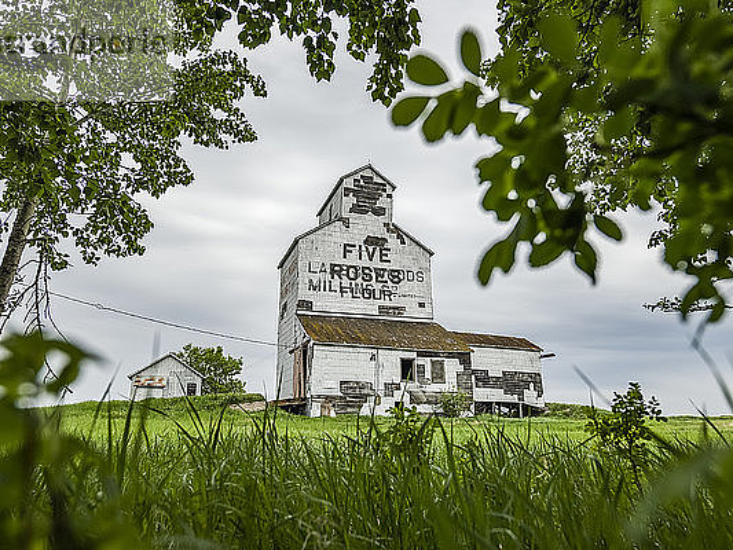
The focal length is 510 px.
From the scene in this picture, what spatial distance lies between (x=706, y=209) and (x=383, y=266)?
21.2 metres

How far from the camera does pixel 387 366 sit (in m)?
19.2

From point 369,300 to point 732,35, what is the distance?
2096 centimetres

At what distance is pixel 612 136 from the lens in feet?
2.23

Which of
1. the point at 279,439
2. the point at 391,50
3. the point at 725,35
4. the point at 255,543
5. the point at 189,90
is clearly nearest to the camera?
the point at 725,35

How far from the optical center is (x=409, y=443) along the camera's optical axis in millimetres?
2698

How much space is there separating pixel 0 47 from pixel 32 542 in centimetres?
640

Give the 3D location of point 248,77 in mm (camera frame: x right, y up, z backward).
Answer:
(-2164, 3617, -9474)

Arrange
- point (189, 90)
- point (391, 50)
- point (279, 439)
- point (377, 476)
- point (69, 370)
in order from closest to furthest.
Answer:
point (69, 370) → point (377, 476) → point (279, 439) → point (391, 50) → point (189, 90)

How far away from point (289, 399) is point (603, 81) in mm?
20713

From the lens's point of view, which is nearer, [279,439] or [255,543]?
[255,543]

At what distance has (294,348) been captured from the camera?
20.5 metres

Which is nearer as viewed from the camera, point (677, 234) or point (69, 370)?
point (69, 370)

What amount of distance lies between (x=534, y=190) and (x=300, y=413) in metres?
20.1

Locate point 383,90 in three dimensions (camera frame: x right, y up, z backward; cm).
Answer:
(15, 160, -445)

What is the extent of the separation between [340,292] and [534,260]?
67.0 feet

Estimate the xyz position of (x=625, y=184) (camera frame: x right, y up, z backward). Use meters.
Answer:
(0.59, 0.20, -1.15)

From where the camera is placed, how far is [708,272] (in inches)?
34.8

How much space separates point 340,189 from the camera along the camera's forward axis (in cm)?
2230

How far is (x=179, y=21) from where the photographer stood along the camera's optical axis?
856 centimetres

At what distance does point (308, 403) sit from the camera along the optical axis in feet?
60.9

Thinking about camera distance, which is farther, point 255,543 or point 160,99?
point 160,99

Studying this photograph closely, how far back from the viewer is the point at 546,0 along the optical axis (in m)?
4.10
